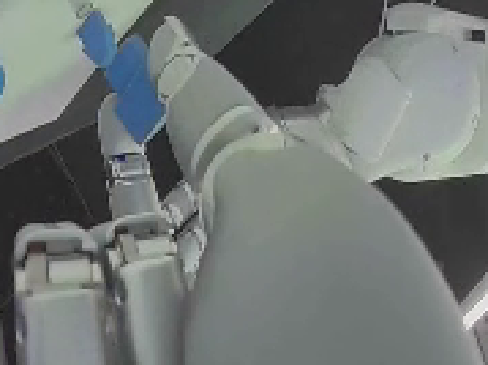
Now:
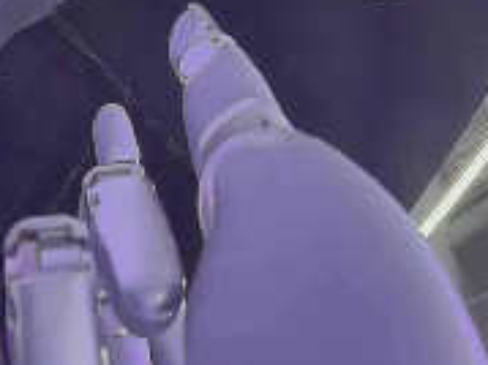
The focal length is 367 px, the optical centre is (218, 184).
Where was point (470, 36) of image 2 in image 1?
[455, 244]
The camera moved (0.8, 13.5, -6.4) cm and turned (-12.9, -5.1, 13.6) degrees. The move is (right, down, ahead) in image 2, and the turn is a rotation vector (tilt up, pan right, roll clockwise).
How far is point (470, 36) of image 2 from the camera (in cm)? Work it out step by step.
Same point in image 1: (455, 244)
Lens distortion: too large to triangulate
Depth ≈ 106.2 cm
